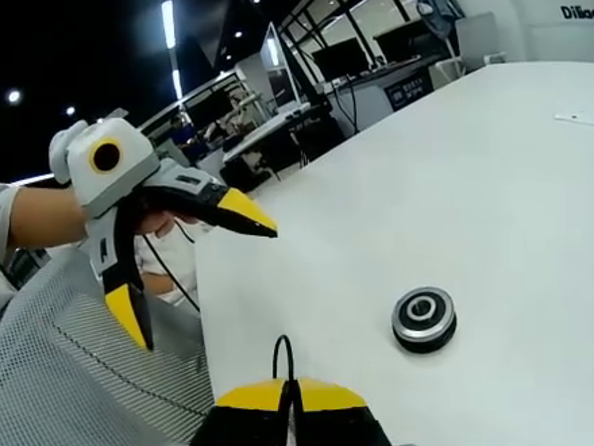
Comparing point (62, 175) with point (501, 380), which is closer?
point (501, 380)

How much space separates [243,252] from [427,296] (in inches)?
11.92

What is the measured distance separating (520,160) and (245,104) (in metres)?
3.841

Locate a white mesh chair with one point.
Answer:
(42,385)

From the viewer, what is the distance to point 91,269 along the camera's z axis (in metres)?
0.260

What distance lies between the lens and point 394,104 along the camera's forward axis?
6.241ft

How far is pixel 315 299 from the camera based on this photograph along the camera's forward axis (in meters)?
0.255

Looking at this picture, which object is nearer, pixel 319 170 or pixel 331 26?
pixel 319 170

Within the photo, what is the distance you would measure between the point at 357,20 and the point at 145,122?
3745mm

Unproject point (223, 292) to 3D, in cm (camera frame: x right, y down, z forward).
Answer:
(-9.4, 8.9, 35.0)

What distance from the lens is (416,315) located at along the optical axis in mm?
162

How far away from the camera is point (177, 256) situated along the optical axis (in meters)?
0.975

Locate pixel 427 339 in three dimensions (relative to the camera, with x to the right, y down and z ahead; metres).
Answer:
(0.079, 0.068, 0.148)

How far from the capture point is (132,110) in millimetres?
4067

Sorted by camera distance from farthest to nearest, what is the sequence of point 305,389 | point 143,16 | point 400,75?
point 143,16 > point 400,75 > point 305,389

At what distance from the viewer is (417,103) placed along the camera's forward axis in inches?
26.74

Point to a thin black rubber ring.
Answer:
(282,356)

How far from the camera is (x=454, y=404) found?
0.376 ft

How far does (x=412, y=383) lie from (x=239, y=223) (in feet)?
0.517
